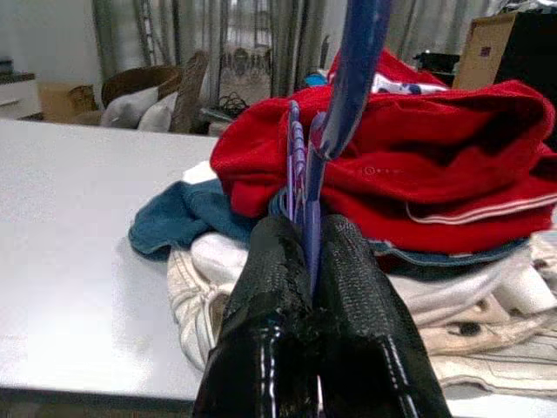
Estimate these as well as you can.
Does point (x=447, y=376) lie farther from the camera than point (x=271, y=270)? Reply YES or NO.
YES
does point (x=37, y=316) exceed 0.2 meters in distance from the camera
Reply YES or NO.
YES
How much distance separates the camera from point (x=355, y=243)?
0.075 meters
How far apart are point (x=411, y=271) and point (x=306, y=299) in real space, point to point?
0.239 meters
So how far away from us is point (x=306, y=299) in this picture?
0.063 meters
